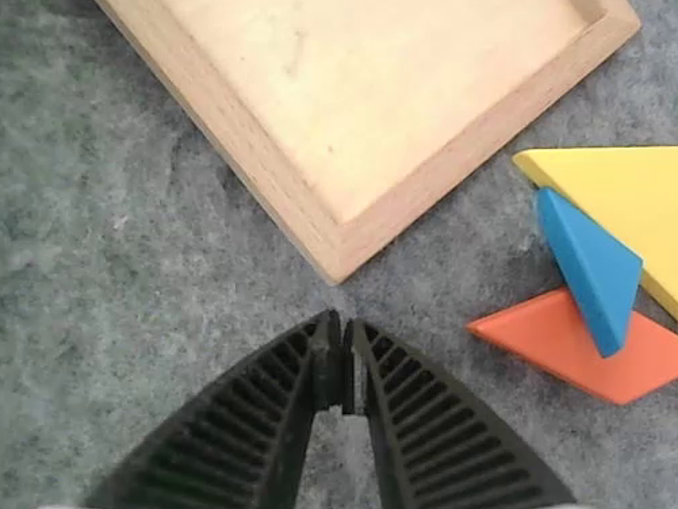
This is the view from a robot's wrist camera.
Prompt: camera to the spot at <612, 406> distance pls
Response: Roughly 0.170 m.

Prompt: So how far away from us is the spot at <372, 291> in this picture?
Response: 0.157 m from the camera.

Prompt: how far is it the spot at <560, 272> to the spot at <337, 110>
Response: That's roughly 0.076 m.

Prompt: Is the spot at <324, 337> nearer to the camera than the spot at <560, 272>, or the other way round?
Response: The nearer one is the spot at <324, 337>.

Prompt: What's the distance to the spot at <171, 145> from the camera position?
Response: 0.149 m.

